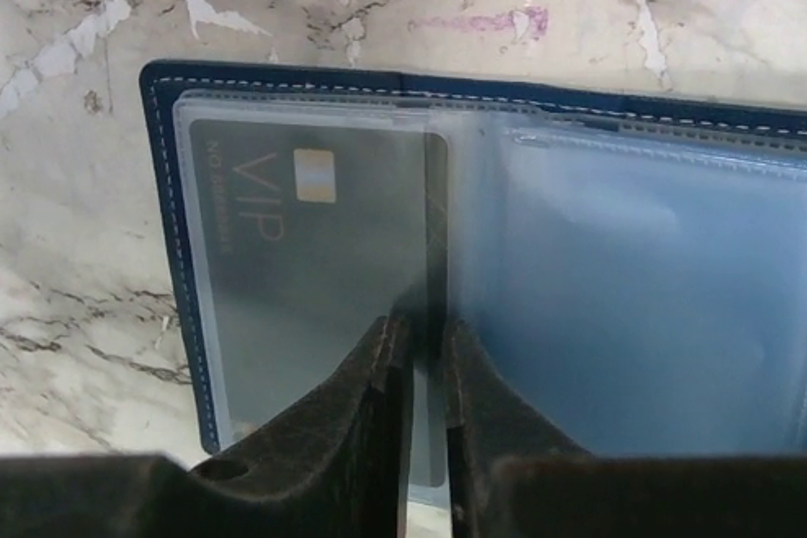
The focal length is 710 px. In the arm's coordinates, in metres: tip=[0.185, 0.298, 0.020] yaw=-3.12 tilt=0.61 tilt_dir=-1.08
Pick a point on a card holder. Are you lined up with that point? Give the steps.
Card holder: pixel (647, 336)
Going straight down, the gripper lands at: (439, 316)
Offset right in the picture ≈ 0.045 m
Offset up in the picture ≈ 0.006 m (as if seen from straight overhead; perspective puts the point's pixel below the landing spot)
Picture right, in the arm's axes = (cos(yaw), sin(yaw)) = (cos(-3.12), sin(-3.12)) = (-1.000, -0.022)
Picture up, in the arm's axes = (-sin(yaw), cos(yaw)) = (0.022, -1.000)
Move = offset right × picture right + offset up × picture up = 0.045 × (-1.000, -0.022) + 0.006 × (0.022, -1.000) = (-0.045, -0.007) m
Goal = tip + move = (0.185, 0.298) + (-0.045, -0.007) = (0.140, 0.291) m
Length of the move = √((-0.045)² + (-0.007)²) = 0.046 m
Lined up (within 0.02 m)? 0.046 ≥ 0.02, so no
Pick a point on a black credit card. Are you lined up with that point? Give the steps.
Black credit card: pixel (319, 201)
Going straight down, the gripper lands at: (439, 316)
Offset right in the picture ≈ -0.021 m
Offset up in the picture ≈ 0.027 m
Picture right, in the arm's axes = (cos(yaw), sin(yaw)) = (cos(-3.12), sin(-3.12)) = (-1.000, -0.022)
Picture up, in the arm's axes = (-sin(yaw), cos(yaw)) = (0.022, -1.000)
Move = offset right × picture right + offset up × picture up = -0.021 × (-1.000, -0.022) + 0.027 × (0.022, -1.000) = (0.022, -0.027) m
Goal = tip + move = (0.185, 0.298) + (0.022, -0.027) = (0.207, 0.271) m
Length of the move = √(0.022² + (-0.027)²) = 0.035 m
Lined up (within 0.02 m)? 0.035 ≥ 0.02, so no
